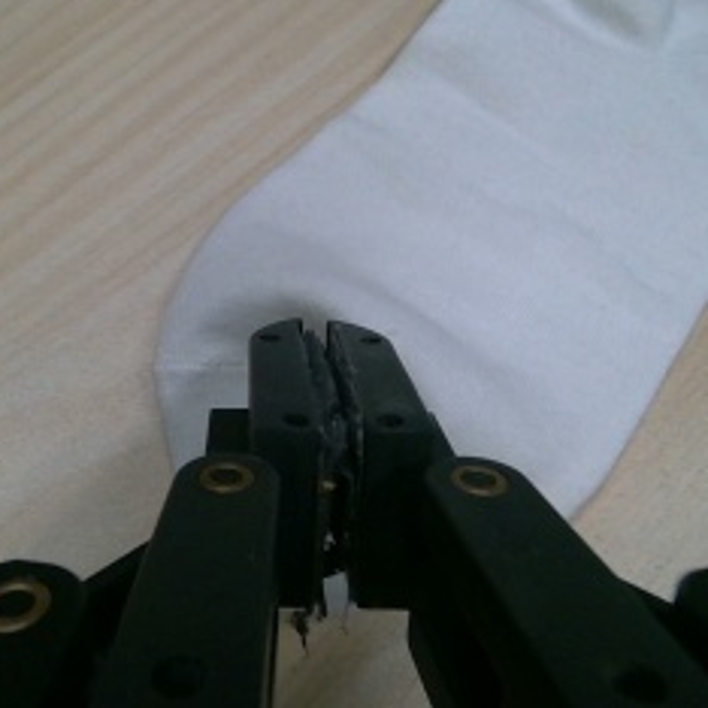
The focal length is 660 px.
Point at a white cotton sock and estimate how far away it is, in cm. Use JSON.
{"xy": [512, 216], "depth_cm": 13.5}
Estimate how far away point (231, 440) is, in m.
0.085
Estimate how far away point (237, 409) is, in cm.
9.2
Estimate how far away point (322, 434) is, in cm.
7.5
